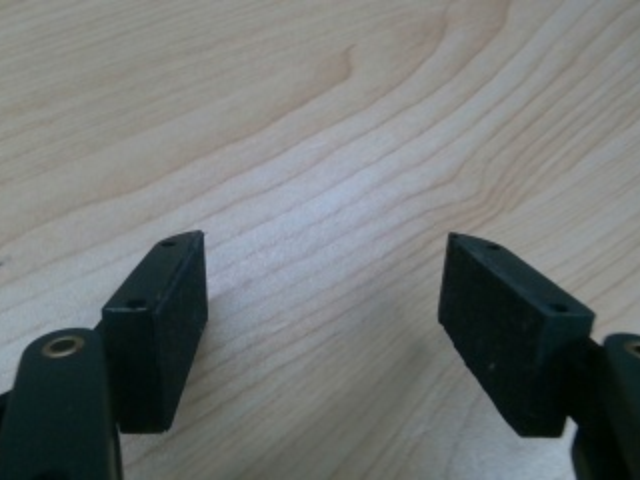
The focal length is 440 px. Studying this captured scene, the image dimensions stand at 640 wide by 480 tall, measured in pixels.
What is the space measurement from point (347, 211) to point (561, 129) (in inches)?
3.50

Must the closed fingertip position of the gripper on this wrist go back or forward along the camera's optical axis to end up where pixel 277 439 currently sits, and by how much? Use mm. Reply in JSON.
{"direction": "back", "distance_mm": 17}

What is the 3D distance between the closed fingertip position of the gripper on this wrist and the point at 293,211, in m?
0.022

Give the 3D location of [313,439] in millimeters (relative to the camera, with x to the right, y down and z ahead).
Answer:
(-2, 45, 98)

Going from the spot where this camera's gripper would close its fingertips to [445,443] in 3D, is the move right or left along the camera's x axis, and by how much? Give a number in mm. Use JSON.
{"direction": "right", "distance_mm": 29}

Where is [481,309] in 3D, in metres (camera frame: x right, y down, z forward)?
(0.031, 0.013, 0.086)

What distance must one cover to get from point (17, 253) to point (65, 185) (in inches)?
0.92

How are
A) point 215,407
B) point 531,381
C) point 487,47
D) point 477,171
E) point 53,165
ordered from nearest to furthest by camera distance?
point 531,381 → point 215,407 → point 53,165 → point 477,171 → point 487,47

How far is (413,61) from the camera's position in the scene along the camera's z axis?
168mm

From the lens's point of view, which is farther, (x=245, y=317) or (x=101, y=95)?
(x=101, y=95)

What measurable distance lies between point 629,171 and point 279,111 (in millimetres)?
120

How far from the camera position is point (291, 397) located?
4.00 inches

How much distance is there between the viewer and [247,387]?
0.331 feet

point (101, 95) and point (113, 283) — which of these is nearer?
point (113, 283)

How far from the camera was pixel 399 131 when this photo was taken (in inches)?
5.85

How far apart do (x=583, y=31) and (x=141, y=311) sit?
0.706 feet

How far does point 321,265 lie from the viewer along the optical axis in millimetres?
119

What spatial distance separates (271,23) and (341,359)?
13.0 cm

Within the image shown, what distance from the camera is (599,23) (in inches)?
7.84

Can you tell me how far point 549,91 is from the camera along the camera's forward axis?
17.1 centimetres

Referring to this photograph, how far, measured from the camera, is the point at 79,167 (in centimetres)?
12.2

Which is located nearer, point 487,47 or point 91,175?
point 91,175

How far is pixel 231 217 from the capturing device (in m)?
0.122

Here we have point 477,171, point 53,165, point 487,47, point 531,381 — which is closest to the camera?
point 531,381

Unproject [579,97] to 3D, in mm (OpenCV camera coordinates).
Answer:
(97, -54, 172)

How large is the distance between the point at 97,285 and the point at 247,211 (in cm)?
4.5

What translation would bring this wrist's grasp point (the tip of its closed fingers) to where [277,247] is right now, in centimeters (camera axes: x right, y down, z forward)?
(-1.2, -0.6, 0.6)
